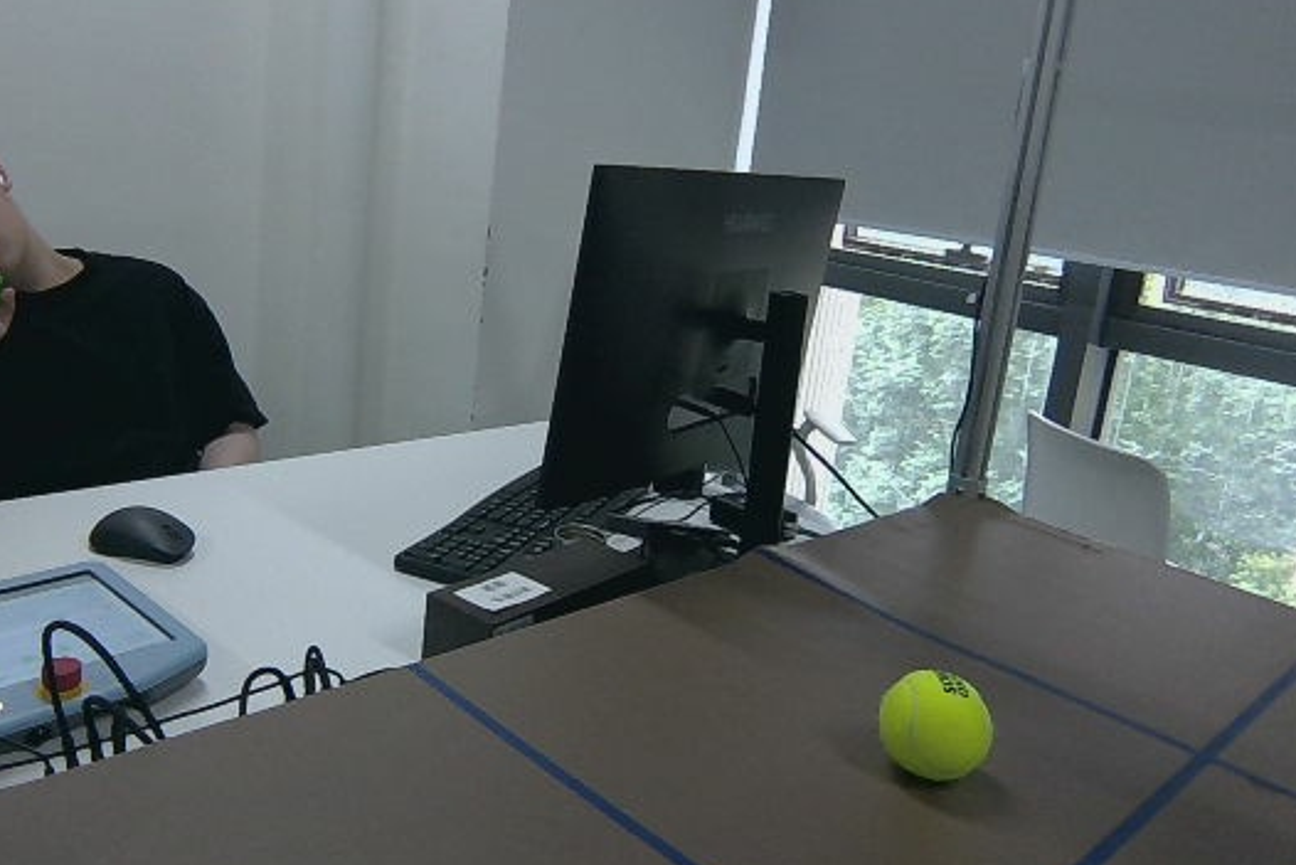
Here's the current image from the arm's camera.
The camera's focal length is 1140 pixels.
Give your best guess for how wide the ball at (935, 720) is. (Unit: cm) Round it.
7
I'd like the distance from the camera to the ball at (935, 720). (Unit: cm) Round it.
71
